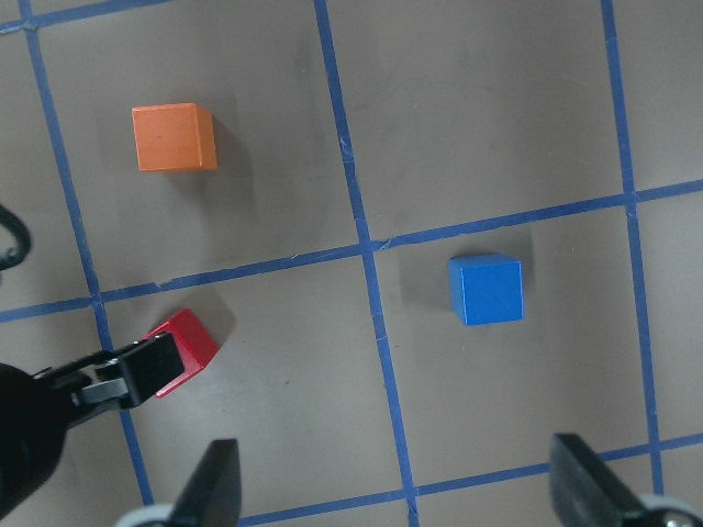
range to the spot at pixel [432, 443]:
47.7 centimeters.
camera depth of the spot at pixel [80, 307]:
45.4 centimeters.
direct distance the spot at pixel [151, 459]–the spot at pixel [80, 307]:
15.6 centimeters.
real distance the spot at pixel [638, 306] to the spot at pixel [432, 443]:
22.7 centimeters.
